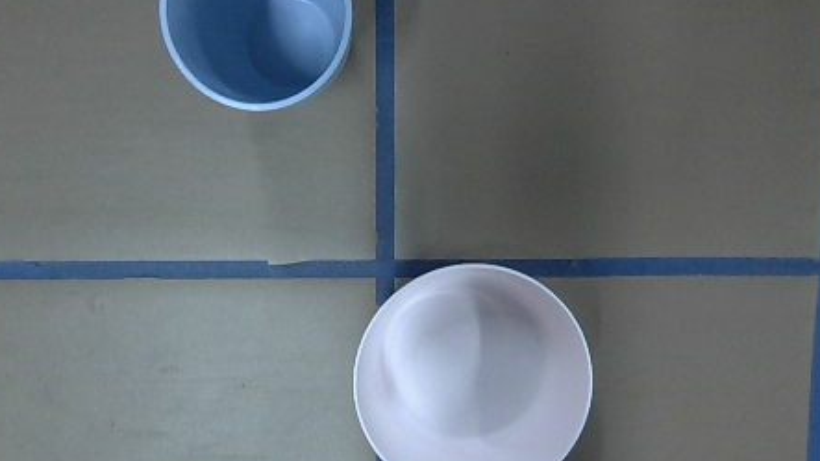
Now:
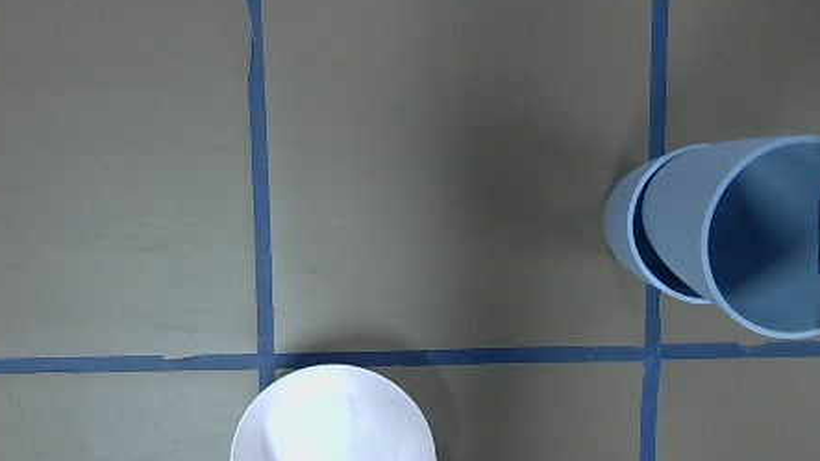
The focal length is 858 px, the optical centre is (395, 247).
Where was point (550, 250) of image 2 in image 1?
[716, 145]
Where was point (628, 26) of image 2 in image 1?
out of view
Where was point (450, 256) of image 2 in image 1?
[601, 150]
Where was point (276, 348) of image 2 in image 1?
[397, 254]
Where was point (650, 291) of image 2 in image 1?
out of view
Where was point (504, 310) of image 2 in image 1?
[660, 213]
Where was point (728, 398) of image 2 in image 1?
out of view
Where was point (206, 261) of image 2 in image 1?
[320, 152]
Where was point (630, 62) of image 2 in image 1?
out of view
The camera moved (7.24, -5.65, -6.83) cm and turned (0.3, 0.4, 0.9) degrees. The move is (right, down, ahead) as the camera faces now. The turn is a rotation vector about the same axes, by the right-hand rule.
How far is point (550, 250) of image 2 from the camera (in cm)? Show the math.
Match in image 1: (716, 145)
Lens distortion: small
Corrected for the turn = (716, 145) rotated by (-0.3, -0.4, -0.9) degrees = (707, 145)
Disparity in x = 707 - 550 = 157 px
Pixels from centre = 707 - 395 = 312 px
Depth = (focal length × move right - pixels from centre × move ahead) / disparity = (858 × 7.24 - 312 × (-6.83)) / 157 = (6211.92 - (-2130.96)) / 157 = 8342.88 / 157 = 53.1 cm
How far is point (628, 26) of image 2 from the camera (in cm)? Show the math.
Match in image 1: out of view, so can't triangulate
Depth by eye ≈ 51.4 cm
